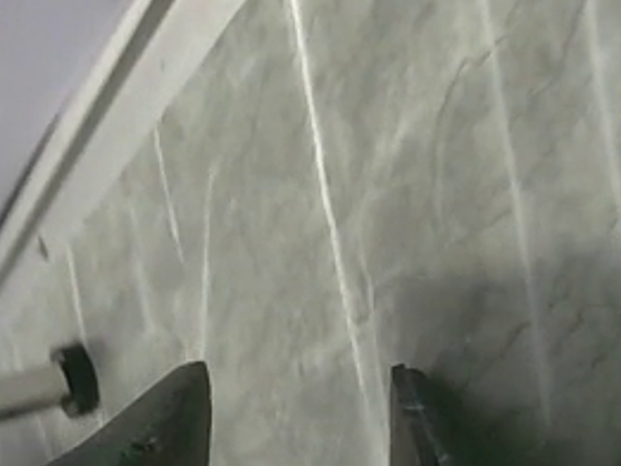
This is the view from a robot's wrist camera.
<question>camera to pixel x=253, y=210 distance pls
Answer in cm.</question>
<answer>Around 18 cm.</answer>
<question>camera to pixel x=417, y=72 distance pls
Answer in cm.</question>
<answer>Around 14 cm.</answer>
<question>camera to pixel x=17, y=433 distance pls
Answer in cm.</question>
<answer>Around 37 cm.</answer>
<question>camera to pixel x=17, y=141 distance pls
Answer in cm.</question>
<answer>Around 32 cm.</answer>
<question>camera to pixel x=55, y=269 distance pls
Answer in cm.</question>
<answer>Around 29 cm.</answer>
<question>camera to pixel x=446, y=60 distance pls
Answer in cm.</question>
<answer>Around 13 cm.</answer>
